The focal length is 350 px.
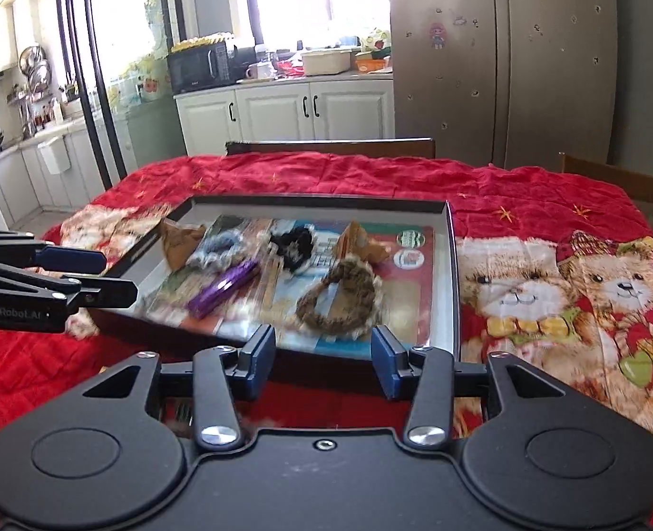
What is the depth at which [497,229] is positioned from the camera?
0.37 metres

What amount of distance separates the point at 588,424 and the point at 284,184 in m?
0.51

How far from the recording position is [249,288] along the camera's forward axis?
0.33 metres

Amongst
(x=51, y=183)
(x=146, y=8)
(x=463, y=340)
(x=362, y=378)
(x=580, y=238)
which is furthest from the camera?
(x=51, y=183)

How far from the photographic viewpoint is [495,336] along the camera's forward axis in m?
0.25

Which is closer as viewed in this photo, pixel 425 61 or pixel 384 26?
pixel 425 61

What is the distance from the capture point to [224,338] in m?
0.23

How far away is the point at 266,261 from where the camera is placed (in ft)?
1.17

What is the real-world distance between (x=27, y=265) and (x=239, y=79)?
1.98 meters

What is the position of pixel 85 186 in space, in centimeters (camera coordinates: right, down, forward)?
(-193.4, -60.9, 231.8)

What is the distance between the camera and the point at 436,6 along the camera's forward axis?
970mm

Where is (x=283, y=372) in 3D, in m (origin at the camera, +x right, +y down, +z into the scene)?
(-0.029, 0.073, 0.234)

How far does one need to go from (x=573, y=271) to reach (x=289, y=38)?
2249 mm

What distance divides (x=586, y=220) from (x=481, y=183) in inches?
6.51

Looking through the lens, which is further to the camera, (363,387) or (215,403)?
(363,387)

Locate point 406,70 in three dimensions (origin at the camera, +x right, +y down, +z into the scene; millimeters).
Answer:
(302, -721, 1155)

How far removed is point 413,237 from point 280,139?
1.67 m

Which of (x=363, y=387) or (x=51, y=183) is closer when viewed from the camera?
(x=363, y=387)

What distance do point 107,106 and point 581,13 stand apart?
2254 mm

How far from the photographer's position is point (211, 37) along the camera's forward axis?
66.66 inches

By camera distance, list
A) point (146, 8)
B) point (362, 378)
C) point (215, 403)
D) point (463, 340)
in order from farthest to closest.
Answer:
point (146, 8)
point (463, 340)
point (362, 378)
point (215, 403)

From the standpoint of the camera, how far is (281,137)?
6.071ft

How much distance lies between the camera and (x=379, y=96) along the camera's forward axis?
156.9cm
